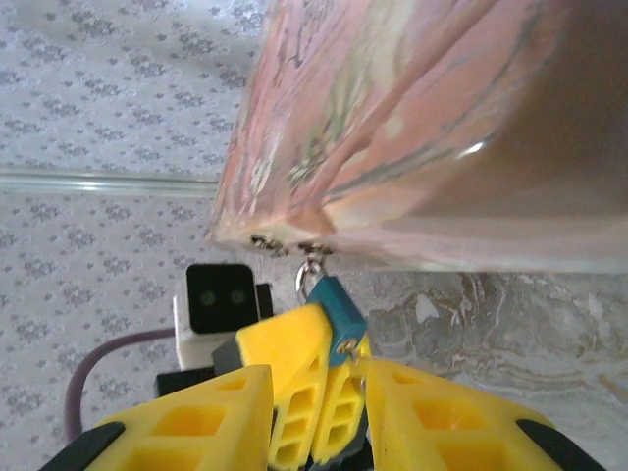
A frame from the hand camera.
Only counting the approach direction, the small blue padlock located at (328, 293) is forward of the fingertip plane by 5.0 cm.
The sideways correction needed to align the end effector with the small blue padlock located at (328, 293) is 0.4 cm to the right.
